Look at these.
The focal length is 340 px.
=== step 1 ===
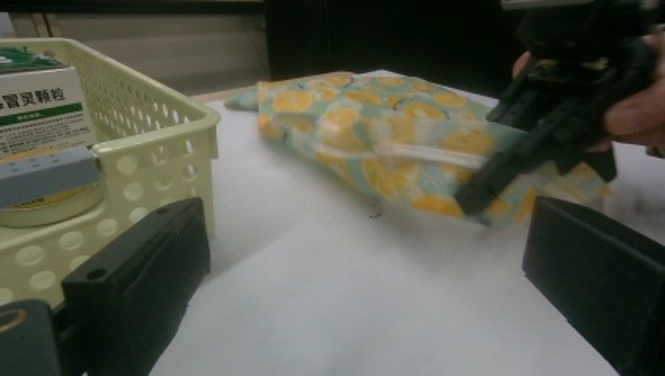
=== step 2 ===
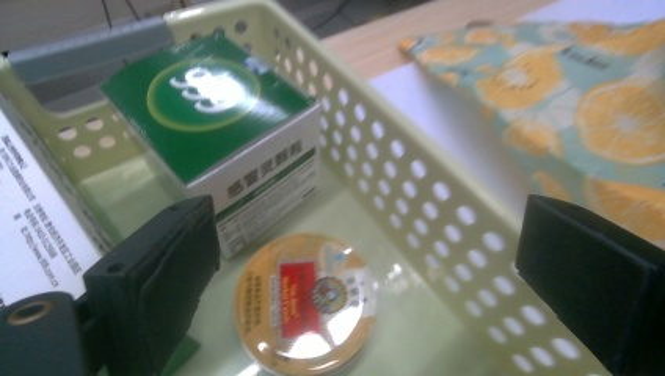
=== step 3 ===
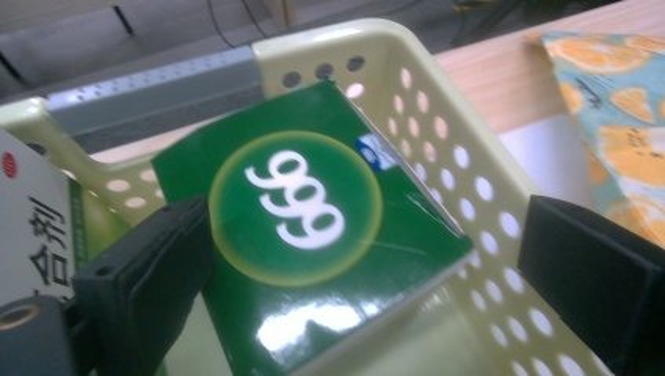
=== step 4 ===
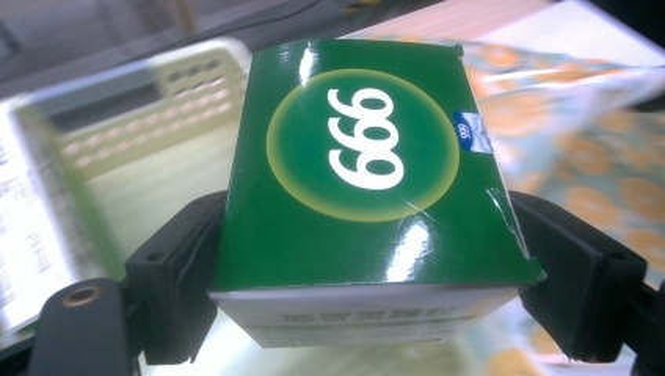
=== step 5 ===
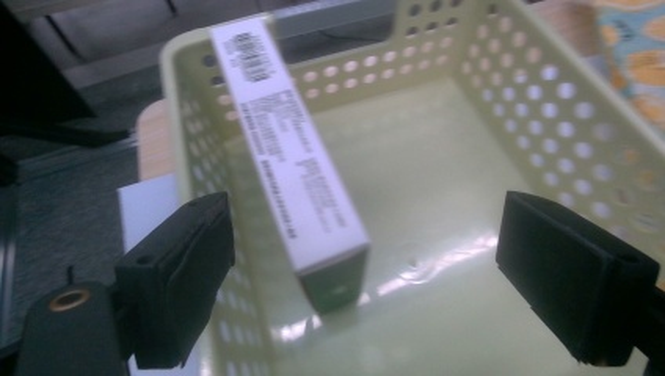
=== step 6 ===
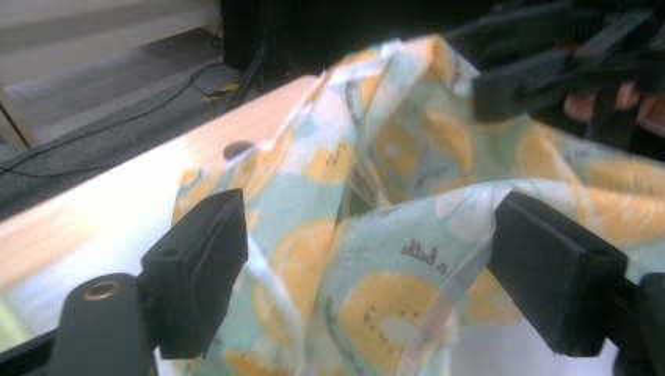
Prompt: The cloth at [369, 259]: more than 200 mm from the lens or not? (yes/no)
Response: No

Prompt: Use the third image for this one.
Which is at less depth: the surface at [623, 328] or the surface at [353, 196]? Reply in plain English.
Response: The nearer to the camera, of the surface at [623, 328] and the surface at [353, 196], is the surface at [623, 328].

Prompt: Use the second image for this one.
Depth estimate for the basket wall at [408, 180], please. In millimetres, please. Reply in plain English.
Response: The camera is separated from the basket wall at [408, 180] by 169 mm.

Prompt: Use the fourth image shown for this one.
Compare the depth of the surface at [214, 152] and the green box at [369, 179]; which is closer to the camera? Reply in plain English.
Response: The surface at [214, 152] and the green box at [369, 179] differ in depth, and the closer of them is the green box at [369, 179].

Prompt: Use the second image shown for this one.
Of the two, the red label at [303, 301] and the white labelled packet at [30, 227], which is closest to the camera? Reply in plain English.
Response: Of the red label at [303, 301] and the white labelled packet at [30, 227], the one in front from the camera's view is the white labelled packet.

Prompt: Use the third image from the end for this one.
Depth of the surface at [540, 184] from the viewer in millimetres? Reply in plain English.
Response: Measured from the camera, the surface at [540, 184] is 314 mm away.

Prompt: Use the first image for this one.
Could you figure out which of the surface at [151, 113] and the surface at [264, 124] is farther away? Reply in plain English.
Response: Of the pair the surface at [151, 113] and the surface at [264, 124], the one farther out is the surface at [264, 124].

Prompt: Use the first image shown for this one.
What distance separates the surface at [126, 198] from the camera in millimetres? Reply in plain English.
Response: The surface at [126, 198] appears at a camera distance of 167 mm.

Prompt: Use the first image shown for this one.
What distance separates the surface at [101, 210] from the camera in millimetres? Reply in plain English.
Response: The range from the camera to the surface at [101, 210] is 161 mm.

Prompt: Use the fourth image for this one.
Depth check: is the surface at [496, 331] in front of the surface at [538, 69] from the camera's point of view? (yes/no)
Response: Yes

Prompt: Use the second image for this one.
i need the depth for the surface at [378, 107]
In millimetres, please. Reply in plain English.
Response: The surface at [378, 107] lies at roughly 166 mm from the camera.

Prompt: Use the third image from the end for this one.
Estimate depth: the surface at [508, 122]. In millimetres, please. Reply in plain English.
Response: The depth at the surface at [508, 122] is 357 mm.

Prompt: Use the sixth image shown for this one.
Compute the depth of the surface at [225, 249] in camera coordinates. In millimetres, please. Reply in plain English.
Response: The surface at [225, 249] has a depth from the camera of 82 mm.

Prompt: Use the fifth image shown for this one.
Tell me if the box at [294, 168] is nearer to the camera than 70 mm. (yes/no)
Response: No

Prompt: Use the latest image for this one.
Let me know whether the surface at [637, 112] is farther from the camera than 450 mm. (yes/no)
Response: No

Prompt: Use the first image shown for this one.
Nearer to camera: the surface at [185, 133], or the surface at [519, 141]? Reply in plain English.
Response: Comparing the surface at [185, 133] with the surface at [519, 141], the nearer to the camera is the surface at [185, 133].

